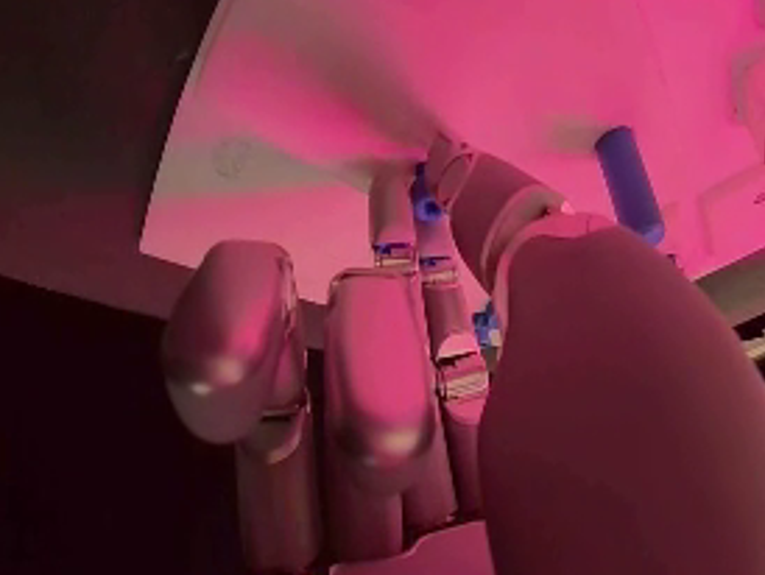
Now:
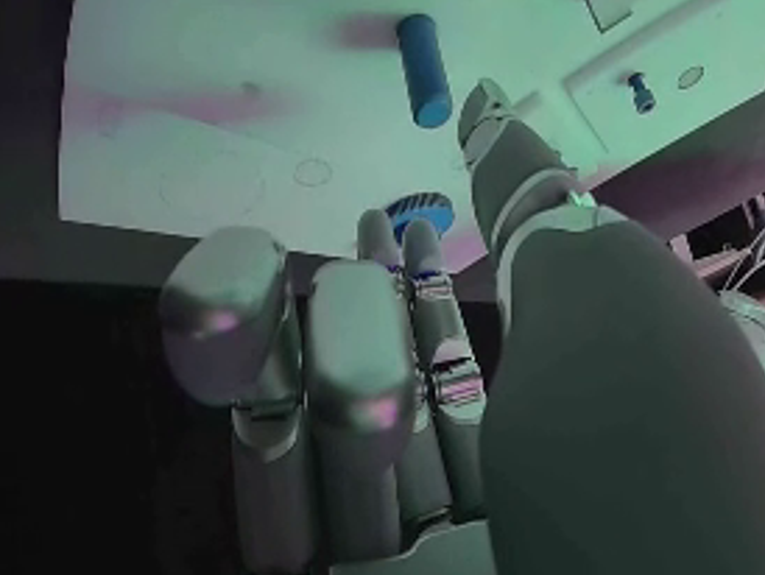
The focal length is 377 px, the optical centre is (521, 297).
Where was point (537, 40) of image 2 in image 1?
[698, 158]
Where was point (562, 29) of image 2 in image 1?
[723, 151]
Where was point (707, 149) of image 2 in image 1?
out of view
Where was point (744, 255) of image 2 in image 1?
out of view
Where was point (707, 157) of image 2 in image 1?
out of view
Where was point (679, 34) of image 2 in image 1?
out of view
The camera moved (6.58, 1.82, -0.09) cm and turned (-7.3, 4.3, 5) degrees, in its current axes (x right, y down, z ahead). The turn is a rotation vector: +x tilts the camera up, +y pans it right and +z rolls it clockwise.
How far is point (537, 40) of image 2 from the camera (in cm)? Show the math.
Match in image 1: (698, 158)
Lens distortion: too large to triangulate
Estimated depth ≈ 18.1 cm
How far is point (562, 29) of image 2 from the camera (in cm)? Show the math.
Match in image 1: (723, 151)
Lens distortion: too large to triangulate
Estimated depth ≈ 17.9 cm
